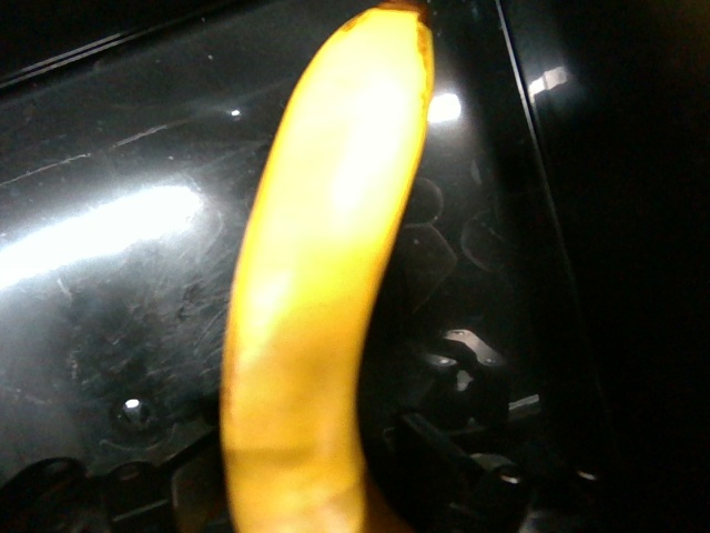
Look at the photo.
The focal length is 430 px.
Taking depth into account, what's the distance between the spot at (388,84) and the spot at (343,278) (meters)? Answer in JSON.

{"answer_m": 0.045}

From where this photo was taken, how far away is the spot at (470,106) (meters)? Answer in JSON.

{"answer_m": 0.128}

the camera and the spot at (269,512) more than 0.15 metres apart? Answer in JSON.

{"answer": false}

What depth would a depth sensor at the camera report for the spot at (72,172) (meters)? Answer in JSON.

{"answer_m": 0.132}

